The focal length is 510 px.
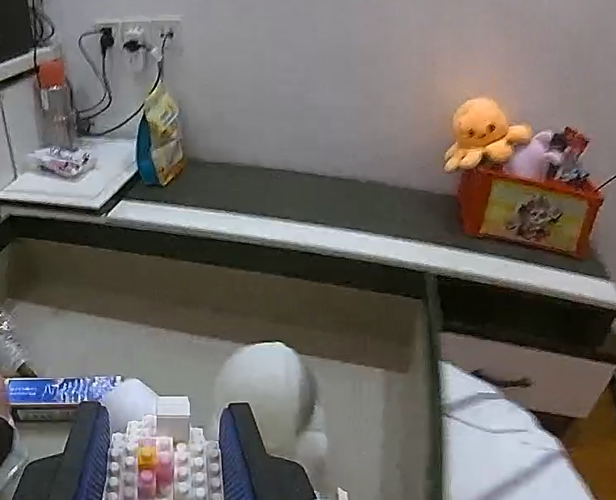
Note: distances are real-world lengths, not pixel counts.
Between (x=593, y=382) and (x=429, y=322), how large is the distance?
103.8 cm

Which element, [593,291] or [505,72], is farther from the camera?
[505,72]

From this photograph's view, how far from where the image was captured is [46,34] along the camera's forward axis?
1185 mm

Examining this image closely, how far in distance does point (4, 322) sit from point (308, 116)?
109.2 centimetres

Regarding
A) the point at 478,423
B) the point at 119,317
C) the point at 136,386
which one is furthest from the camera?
the point at 119,317

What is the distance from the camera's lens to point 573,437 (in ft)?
3.78

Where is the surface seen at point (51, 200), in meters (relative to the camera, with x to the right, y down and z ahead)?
(-0.557, -0.117, 1.027)

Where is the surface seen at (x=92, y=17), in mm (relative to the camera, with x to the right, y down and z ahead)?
(-525, -630, 1171)

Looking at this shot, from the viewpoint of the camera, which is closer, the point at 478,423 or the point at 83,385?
the point at 83,385

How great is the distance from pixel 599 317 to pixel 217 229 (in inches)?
34.23

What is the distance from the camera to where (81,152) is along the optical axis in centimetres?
120.7

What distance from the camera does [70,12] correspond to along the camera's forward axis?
1.17 metres

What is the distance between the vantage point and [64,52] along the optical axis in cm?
121.7

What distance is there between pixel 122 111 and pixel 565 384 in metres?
1.31

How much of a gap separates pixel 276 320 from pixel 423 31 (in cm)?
103.0

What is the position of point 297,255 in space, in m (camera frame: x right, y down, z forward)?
(-0.006, 0.003, 0.296)

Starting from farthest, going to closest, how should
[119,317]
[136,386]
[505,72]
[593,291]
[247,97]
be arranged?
1. [247,97]
2. [505,72]
3. [593,291]
4. [119,317]
5. [136,386]

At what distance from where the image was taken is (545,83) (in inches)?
44.67

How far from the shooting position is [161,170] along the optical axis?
1189 millimetres

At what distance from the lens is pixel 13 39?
1064 millimetres

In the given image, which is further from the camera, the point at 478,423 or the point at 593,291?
the point at 593,291

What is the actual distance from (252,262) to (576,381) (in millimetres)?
1051

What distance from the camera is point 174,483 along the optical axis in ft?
0.35
